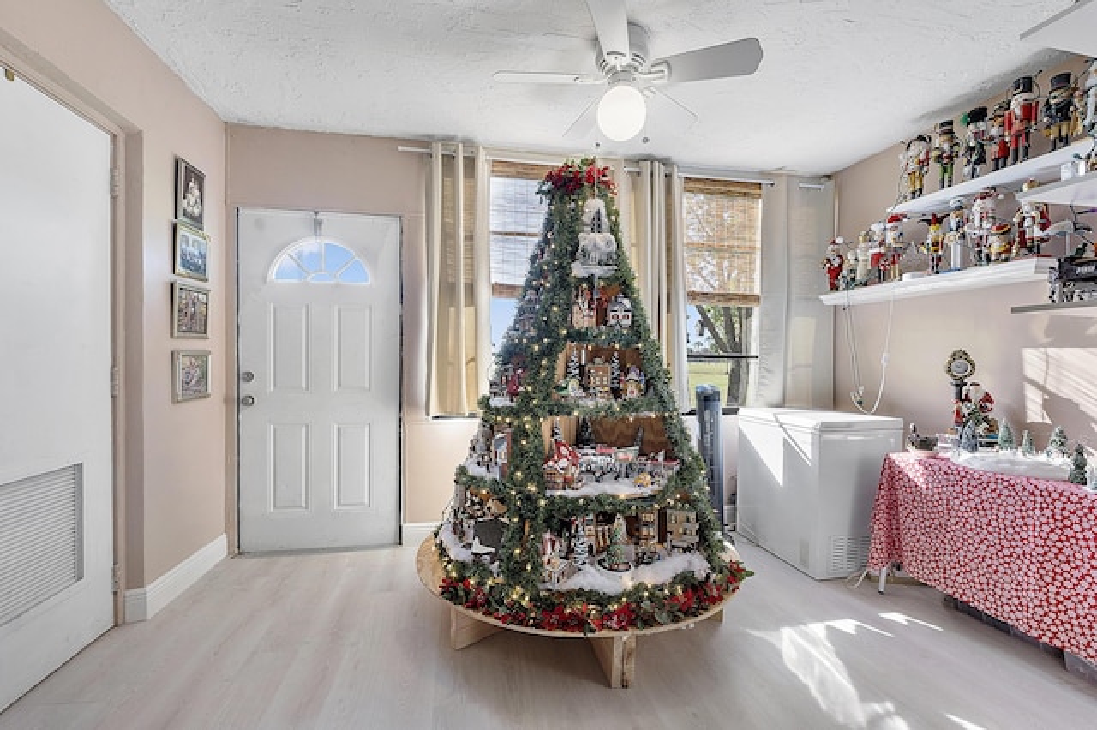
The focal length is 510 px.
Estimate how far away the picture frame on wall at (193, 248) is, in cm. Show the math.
Edges: (190, 226), (190, 279)
True size: about 28.7 cm
Size in the image = 279 - 226 = 53 px
Depth = focal length * true size / size in the image = 510 * 28.7 / 53 = 276.2 cm
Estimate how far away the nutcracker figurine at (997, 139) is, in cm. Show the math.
Edges: (998, 103), (999, 169)
True size: about 34.0 cm
Size in the image = sqrt((999 - 998)^2 + (169 - 103)^2) = 66 px
Depth = focal length * true size / size in the image = 510 * 34.0 / 66 = 262.7 cm
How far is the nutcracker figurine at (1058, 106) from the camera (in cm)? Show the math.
Edges: (1063, 72), (1053, 149)
True size: about 35.2 cm
Size in the image = sqrt((1063 - 1053)^2 + (149 - 72)^2) = 78 px
Depth = focal length * true size / size in the image = 510 * 35.2 / 78 = 230.2 cm
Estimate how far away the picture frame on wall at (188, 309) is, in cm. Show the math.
Edges: (189, 284), (189, 338)
True size: about 29.4 cm
Size in the image = 338 - 284 = 54 px
Depth = focal length * true size / size in the image = 510 * 29.4 / 54 = 277.7 cm
